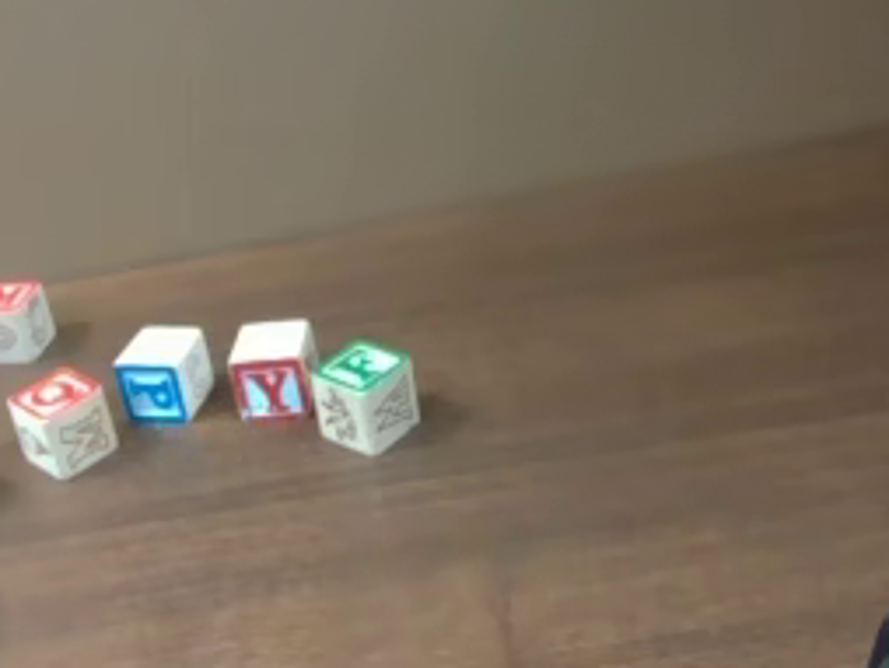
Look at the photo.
Query: Turn the photo upside down with a half-turn. Is the red-faced cube seen at (274, 351) then to the right or left of the white cube seen at (64, 424)?
Result: Left
Query: Would choosing the white cube seen at (64, 424) be an error if the request was for whichever of the white cube seen at (64, 424) and the red-faced cube seen at (274, 351) is further right in the image?
Result: Yes
